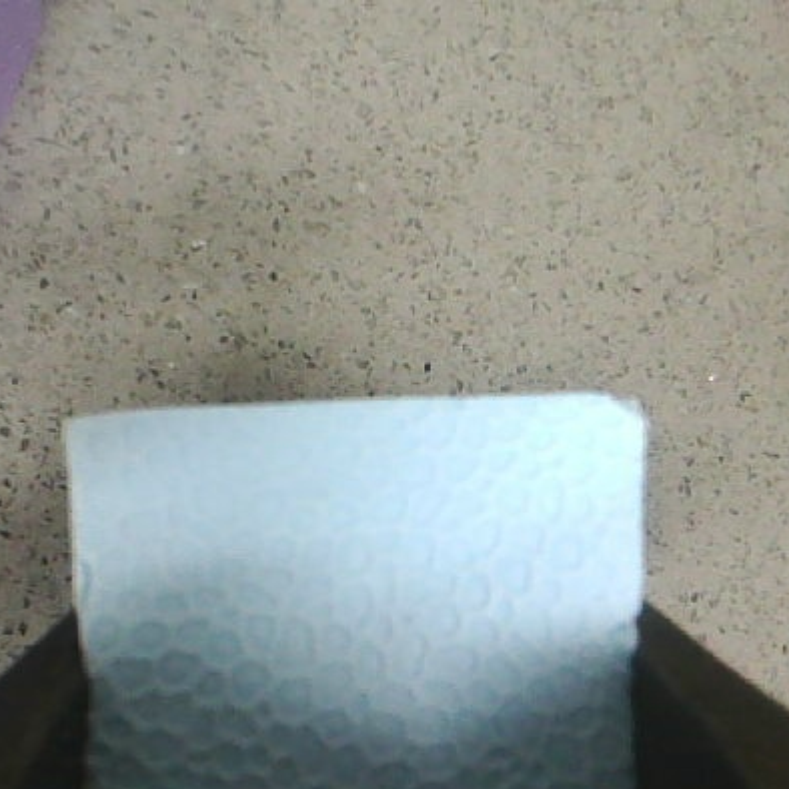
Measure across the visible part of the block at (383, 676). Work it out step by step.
Physical size: about 5.5 cm
Edges: (89, 676), (631, 676)
Size in pixels = 631 - 89 = 542 px
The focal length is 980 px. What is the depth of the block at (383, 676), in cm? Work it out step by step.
Distance = focal length * physical size / size in pixels = 980 * 5.5 / 542 = 9.9 cm
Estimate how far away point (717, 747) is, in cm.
8.1
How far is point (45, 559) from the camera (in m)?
0.22
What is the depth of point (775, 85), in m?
0.31
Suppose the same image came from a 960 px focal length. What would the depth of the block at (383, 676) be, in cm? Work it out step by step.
Distance = focal length * physical size / size in pixels = 960 * 5.5 / 542 = 9.7 cm
